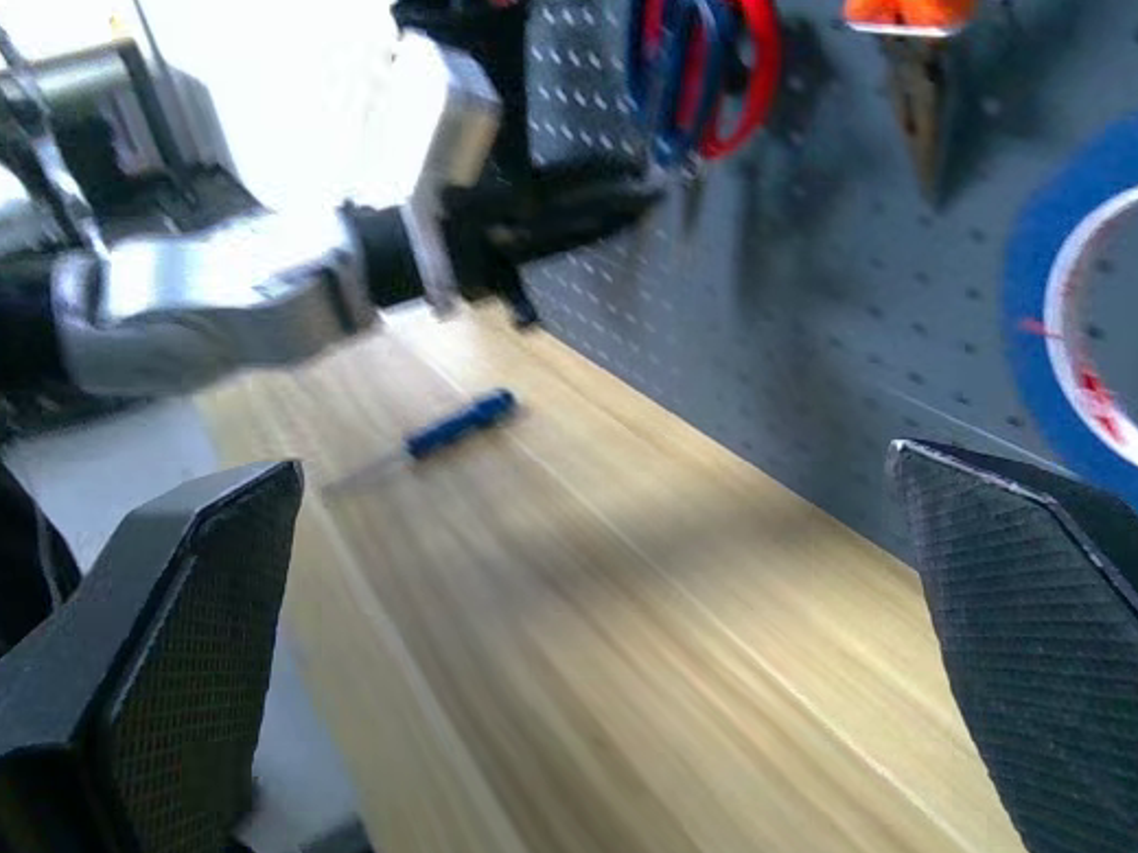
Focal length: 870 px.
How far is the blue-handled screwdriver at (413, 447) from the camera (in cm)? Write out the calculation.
Physical size ≈ 15.1 cm
Edges: (327, 491), (513, 398)
Apparent size = √((513 - 327)² + (491 - 398)²) = 208 px
Distance from the camera = focal length × physical size / apparent size = 870 × 15.1 / 208 = 63.2 cm
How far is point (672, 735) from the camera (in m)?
0.373
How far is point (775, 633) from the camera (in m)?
0.410
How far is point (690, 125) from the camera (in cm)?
40.3
